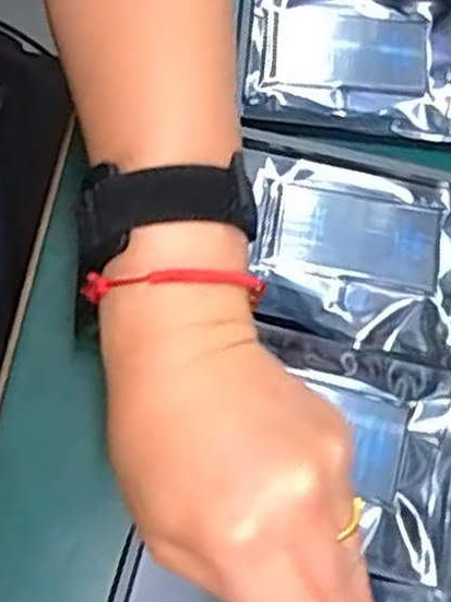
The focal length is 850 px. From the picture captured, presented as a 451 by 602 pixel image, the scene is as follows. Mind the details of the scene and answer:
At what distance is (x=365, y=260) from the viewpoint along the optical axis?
420mm

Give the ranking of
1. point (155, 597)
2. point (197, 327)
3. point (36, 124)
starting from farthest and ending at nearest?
point (36, 124)
point (155, 597)
point (197, 327)

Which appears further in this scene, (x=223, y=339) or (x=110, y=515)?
(x=110, y=515)

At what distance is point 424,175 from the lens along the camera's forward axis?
1.402 ft

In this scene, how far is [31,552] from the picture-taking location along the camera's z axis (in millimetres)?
395

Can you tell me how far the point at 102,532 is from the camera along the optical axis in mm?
401

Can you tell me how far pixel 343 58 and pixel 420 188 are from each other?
3.21 inches

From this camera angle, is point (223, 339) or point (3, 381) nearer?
point (223, 339)

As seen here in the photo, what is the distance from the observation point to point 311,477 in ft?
0.889

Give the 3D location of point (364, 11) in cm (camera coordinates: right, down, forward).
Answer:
(7.6, -15.8, 44.8)

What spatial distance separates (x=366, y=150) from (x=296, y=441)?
19.9cm

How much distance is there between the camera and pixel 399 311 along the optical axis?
0.412m

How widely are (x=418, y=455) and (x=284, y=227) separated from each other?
0.400 feet

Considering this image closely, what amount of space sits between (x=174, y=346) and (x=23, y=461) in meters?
0.142

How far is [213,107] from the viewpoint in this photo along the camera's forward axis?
1.101 feet

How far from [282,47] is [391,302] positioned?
0.476 feet

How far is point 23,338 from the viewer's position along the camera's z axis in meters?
0.405

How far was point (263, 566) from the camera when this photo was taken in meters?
0.266

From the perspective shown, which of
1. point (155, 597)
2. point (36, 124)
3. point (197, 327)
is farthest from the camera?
point (36, 124)

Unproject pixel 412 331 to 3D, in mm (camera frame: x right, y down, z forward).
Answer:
(88, 13, 408)

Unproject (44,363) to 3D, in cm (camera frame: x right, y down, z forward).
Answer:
(-8.5, 2.8, 40.6)

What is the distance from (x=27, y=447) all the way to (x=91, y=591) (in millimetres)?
68

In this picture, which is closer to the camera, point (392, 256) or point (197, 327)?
point (197, 327)
